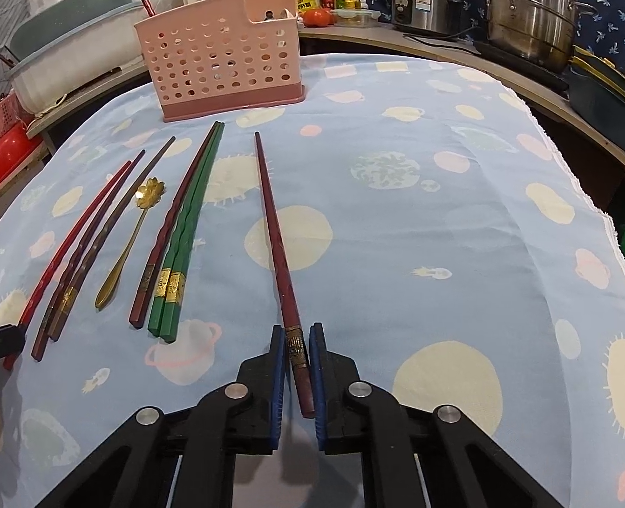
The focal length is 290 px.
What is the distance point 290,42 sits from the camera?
0.819 ft

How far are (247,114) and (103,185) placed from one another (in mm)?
172

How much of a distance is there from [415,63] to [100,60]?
725 millimetres

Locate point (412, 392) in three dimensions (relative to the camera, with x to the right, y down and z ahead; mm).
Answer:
(42, 56, 104)

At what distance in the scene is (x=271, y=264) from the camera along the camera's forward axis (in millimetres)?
155

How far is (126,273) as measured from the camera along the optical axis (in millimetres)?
158

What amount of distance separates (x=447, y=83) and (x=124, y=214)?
40.8cm

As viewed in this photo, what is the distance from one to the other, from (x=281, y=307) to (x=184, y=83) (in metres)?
0.296

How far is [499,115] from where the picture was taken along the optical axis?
261mm

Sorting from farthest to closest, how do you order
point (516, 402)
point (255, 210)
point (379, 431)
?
point (255, 210), point (516, 402), point (379, 431)

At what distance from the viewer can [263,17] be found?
26.1cm

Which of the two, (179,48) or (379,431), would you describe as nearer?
(379,431)

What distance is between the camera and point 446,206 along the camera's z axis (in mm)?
171

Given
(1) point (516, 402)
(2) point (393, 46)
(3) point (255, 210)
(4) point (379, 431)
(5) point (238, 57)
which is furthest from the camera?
(2) point (393, 46)

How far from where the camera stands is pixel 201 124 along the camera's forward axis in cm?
28.9

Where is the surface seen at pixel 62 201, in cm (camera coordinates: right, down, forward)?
(-27.6, -6.2, 22.8)

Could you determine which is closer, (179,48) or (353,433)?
(353,433)

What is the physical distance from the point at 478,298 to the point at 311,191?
0.407 feet

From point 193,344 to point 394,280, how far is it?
10.4 centimetres

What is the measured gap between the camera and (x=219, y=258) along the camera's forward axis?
0.161 meters

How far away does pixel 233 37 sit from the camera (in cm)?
23.4

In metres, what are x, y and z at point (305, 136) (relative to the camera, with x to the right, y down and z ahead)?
(-0.005, -0.104, 0.242)

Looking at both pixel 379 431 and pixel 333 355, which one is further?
pixel 333 355
